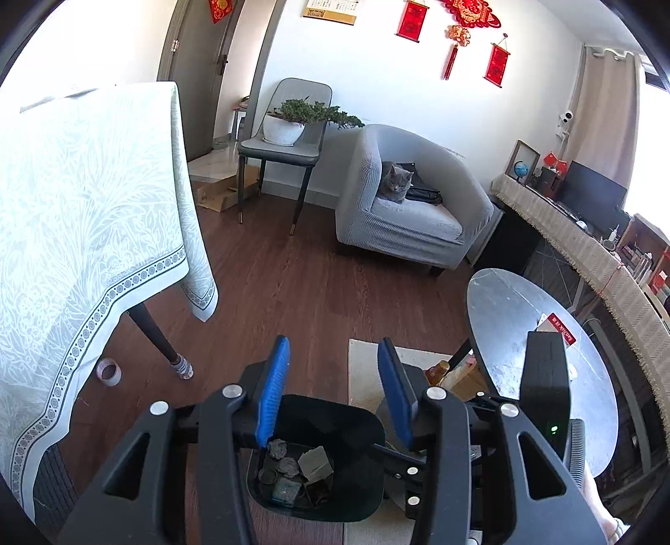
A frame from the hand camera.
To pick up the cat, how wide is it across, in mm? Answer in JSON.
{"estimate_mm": 130}
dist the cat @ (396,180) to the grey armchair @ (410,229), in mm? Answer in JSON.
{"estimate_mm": 240}
